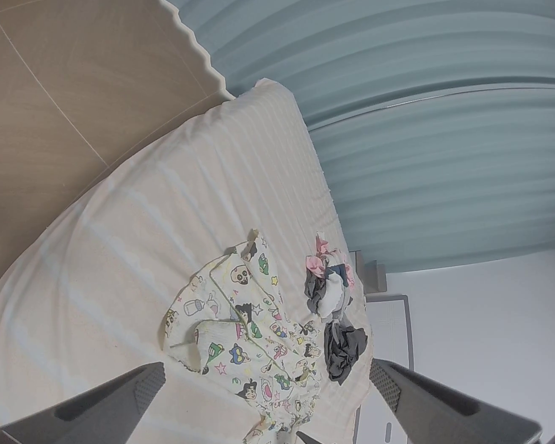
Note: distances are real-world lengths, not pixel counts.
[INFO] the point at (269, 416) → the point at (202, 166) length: 55.9 cm.
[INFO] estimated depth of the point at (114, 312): 20.2 cm.
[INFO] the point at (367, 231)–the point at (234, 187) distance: 171.9 cm.
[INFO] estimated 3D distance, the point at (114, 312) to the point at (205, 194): 25.9 cm.
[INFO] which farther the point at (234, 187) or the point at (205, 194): The point at (234, 187).
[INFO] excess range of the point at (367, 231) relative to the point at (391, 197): 29.3 cm.
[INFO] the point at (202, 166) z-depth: 41.4 cm.
